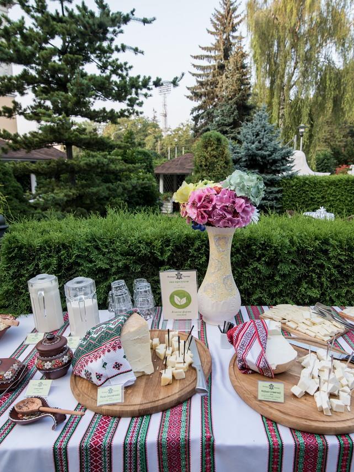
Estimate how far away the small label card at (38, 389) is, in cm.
103.2
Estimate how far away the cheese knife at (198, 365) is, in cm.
106.5
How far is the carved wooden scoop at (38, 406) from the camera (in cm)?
92.7
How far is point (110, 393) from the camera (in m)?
0.965
